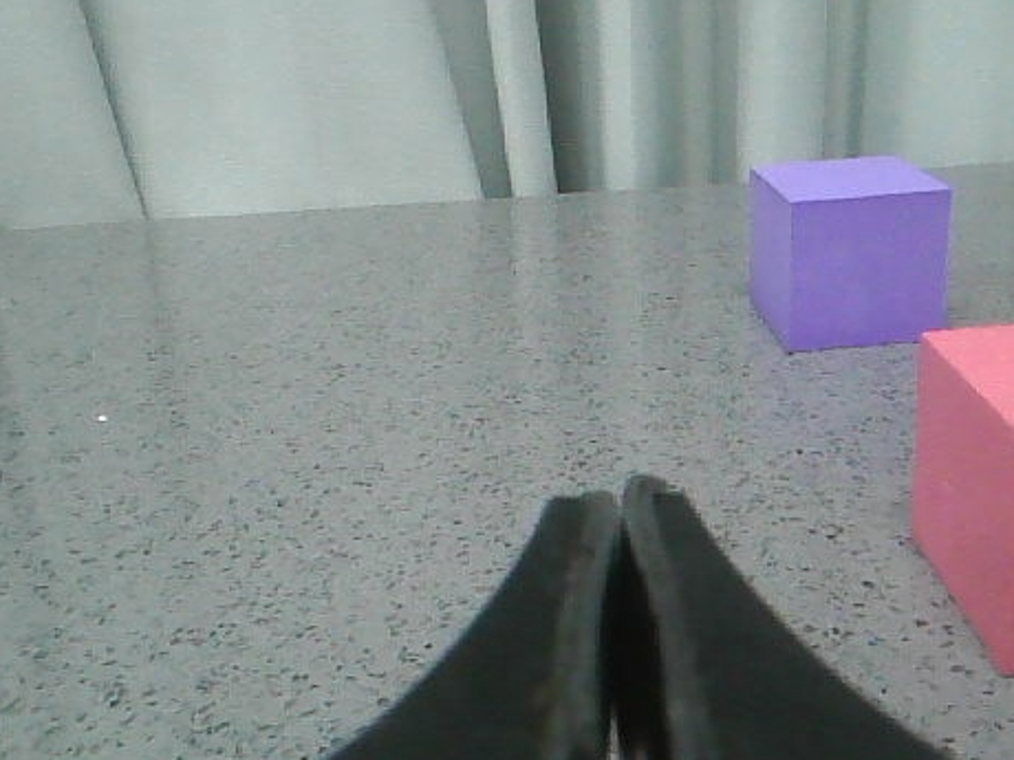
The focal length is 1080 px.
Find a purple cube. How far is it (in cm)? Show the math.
Location: (849, 232)
Edge pixels: (752, 253), (946, 253)
Size in the image = 946 − 752 = 194 px
Physical size ≈ 7.8 cm
Distance = focal length × physical size ÷ size in the image = 1080 × 7.8 ÷ 194 = 43.4 cm
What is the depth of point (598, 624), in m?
0.09
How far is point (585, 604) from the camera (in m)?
0.09
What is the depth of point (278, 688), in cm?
24.6
